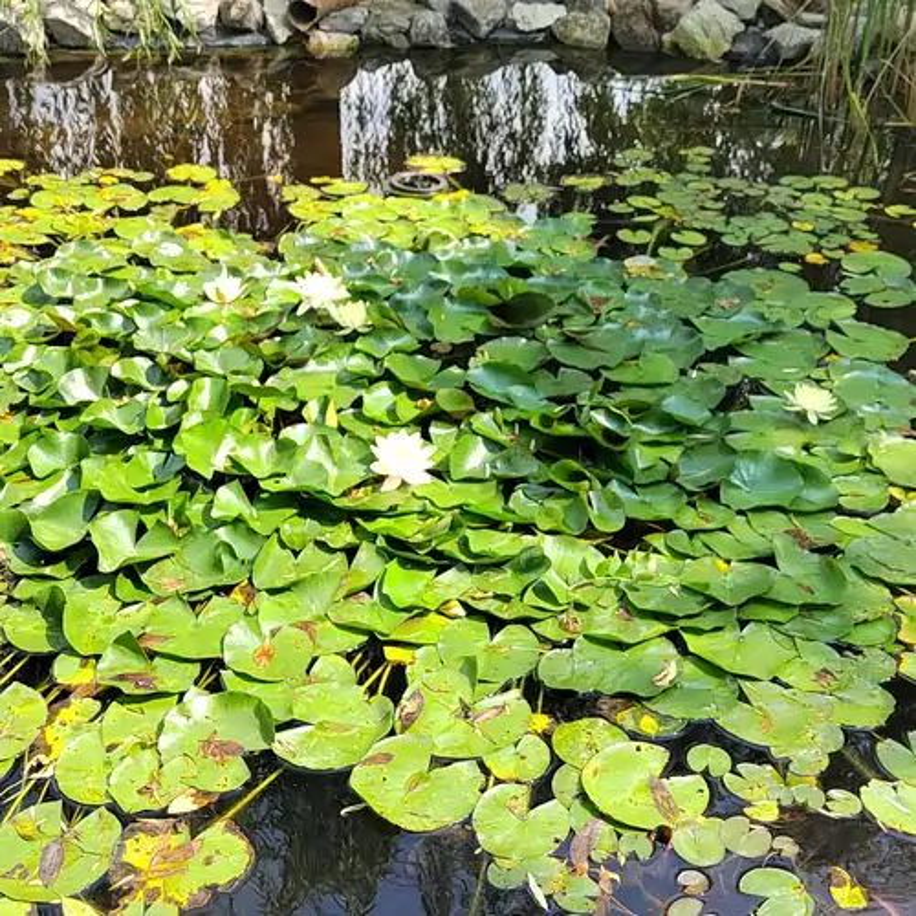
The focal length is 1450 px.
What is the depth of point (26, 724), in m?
2.409
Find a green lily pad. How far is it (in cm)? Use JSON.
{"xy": [416, 785], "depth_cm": 231.2}
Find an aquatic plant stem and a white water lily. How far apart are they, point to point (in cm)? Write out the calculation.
Aquatic plant stem: pixel (250, 797), depth ~ 234.6 cm
White water lily: pixel (402, 458), depth ~ 278.2 cm
Offset across the image ~ 59.5 cm
Depth offset = 278.2 - 234.6 = 43.6 cm
Distance = sqrt(offset across the image**2 + depth offset**2) = sqrt(59.5**2 + 43.6**2) = 73.8 cm
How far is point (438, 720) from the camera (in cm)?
240.9
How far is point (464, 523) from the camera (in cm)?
275.7
